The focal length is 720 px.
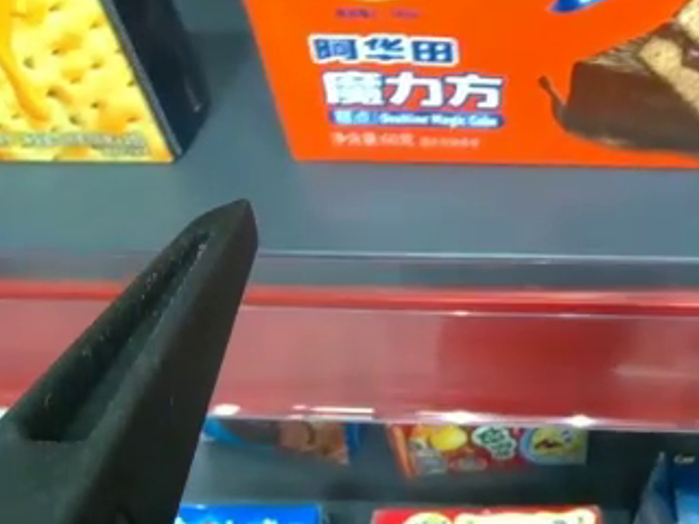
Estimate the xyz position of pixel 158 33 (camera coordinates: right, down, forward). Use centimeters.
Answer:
(-5.9, -7.2, 24.2)

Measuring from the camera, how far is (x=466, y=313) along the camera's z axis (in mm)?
207

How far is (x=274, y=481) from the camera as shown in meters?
0.572

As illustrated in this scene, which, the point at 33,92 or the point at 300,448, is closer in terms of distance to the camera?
the point at 33,92

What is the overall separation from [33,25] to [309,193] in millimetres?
91

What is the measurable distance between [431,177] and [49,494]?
0.585ft

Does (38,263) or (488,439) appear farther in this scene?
(488,439)

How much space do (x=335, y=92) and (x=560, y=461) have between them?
40.8 centimetres

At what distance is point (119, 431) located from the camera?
0.276ft

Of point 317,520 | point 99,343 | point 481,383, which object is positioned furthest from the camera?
point 317,520

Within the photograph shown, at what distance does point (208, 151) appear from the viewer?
264 mm

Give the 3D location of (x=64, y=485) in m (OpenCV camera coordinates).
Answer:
(-0.028, 0.023, 0.078)

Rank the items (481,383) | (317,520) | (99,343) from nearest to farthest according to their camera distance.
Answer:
(99,343) < (481,383) < (317,520)

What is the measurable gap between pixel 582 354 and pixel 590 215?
0.161ft

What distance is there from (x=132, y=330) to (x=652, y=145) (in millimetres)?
178

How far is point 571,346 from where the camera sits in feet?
0.644

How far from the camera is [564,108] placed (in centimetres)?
21.3

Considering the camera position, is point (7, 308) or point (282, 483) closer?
point (7, 308)

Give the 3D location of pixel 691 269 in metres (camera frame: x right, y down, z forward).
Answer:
(0.101, 0.002, 0.200)

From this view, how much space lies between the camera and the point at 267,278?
0.228 m

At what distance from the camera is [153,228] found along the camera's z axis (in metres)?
0.247

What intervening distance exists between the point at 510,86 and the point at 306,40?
0.060 metres

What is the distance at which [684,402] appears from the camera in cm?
18.2
